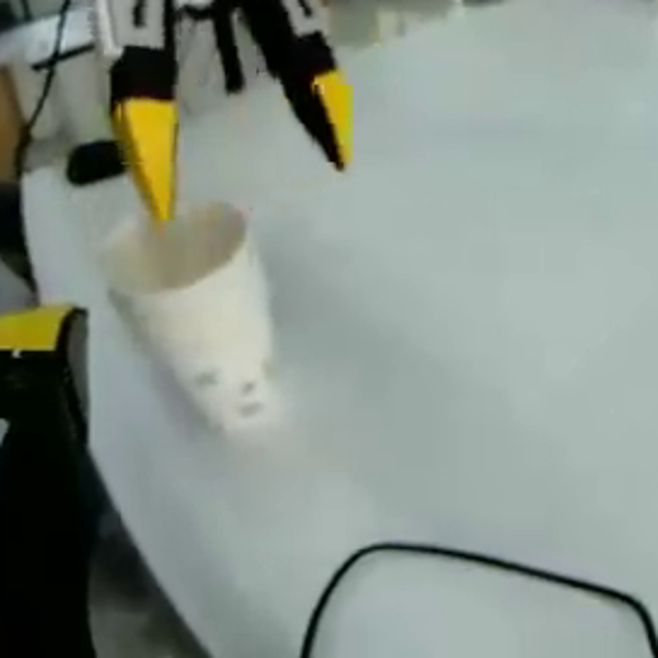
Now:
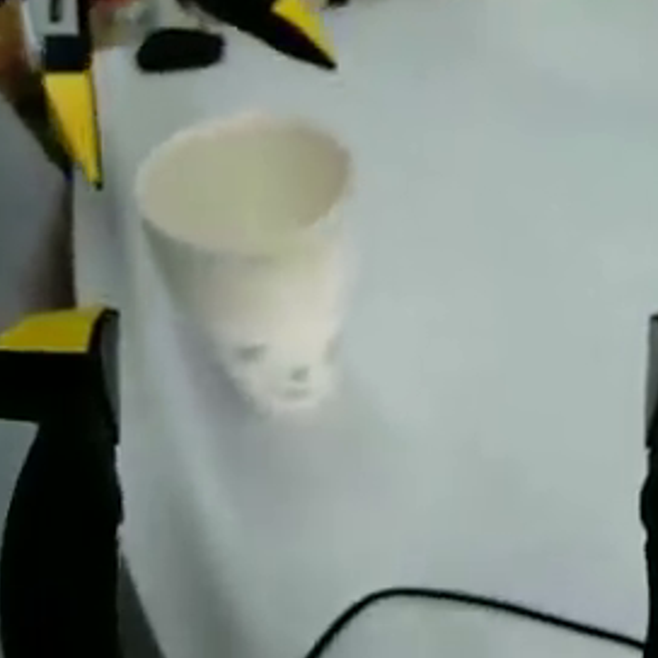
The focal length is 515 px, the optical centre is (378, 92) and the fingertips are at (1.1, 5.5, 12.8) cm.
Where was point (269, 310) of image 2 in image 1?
[219, 342]
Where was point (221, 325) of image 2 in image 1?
[179, 360]
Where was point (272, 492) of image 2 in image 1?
[244, 484]
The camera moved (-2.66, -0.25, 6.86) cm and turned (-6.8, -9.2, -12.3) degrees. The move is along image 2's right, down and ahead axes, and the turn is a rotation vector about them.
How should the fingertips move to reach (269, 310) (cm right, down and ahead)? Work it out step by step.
In image 1: (219, 342)
Lens distortion: too large to triangulate
Estimated depth ≈ 14.2 cm
Right of the camera ≈ -3.3 cm
Down from the camera ≈ 6.6 cm
From the fingertips = (right, down, depth) - fingertips = (-3.3, 6.6, 14.2) - (1.1, 5.5, 12.8) = (-4.4, 1.1, 1.4) cm
Between the fingers? maybe
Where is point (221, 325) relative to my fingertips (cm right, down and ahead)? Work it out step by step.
In image 1: (179, 360)
Lens distortion: too large to triangulate
Estimated depth ≈ 14.4 cm
Right of the camera ≈ -4.9 cm
Down from the camera ≈ 7.3 cm
From the fingertips = (right, down, depth) - fingertips = (-4.9, 7.3, 14.4) - (1.1, 5.5, 12.8) = (-6.0, 1.8, 1.6) cm
Between the fingers? no
